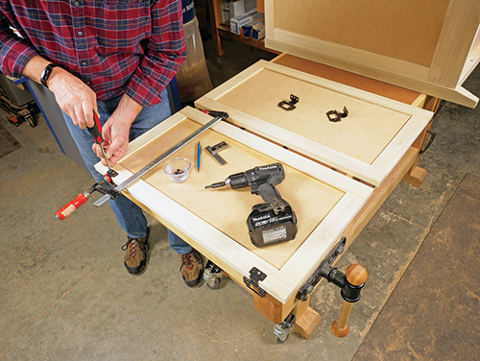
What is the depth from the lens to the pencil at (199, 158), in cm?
114.4
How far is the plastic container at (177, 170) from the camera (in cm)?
109.7
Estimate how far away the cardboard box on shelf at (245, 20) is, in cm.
268.0
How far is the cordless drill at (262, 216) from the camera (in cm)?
86.2
